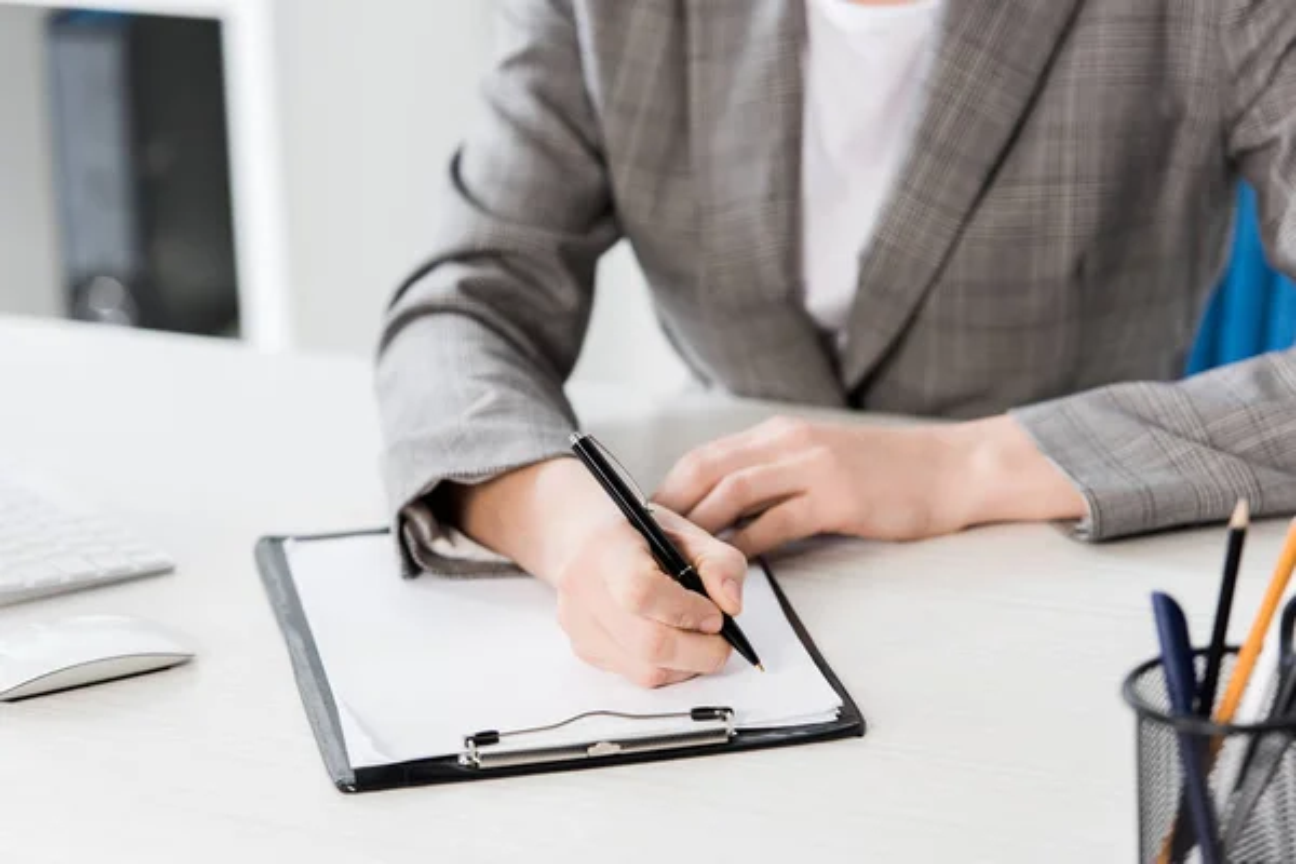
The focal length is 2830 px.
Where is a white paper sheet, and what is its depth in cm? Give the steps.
Pixel: (504, 657)
Edge pixels: (314, 636), (837, 696)
Apparent span = √((837 - 314)² + (696 - 636)²) = 526 px
Real span ≈ 24.3 cm
Distance from the camera = focal length × real span / apparent span = 2830 × 24.3 / 526 = 130.7 cm
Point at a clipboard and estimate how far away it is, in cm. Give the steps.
Pixel: (536, 737)
Edge pixels: (299, 681), (860, 733)
Apparent span = √((860 - 299)² + (733 - 681)²) = 563 px
Real span ≈ 24.4 cm
Distance from the camera = focal length × real span / apparent span = 2830 × 24.4 / 563 = 122.7 cm
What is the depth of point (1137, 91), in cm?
167.5
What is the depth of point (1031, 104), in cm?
167.6
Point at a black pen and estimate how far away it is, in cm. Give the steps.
Pixel: (653, 532)
Edge pixels: (573, 433), (761, 670)
Apparent span = √((761 - 573)² + (670 - 433)²) = 303 px
Real span ≈ 14.2 cm
Distance from the camera = focal length × real span / apparent span = 2830 × 14.2 / 303 = 132.6 cm
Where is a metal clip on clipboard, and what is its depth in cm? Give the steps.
Pixel: (601, 748)
Edge pixels: (461, 754), (735, 726)
Apparent span = √((735 - 461)² + (754 - 726)²) = 275 px
Real span ≈ 11.8 cm
Distance from the camera = focal length × real span / apparent span = 2830 × 11.8 / 275 = 121.4 cm
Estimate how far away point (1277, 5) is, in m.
1.611
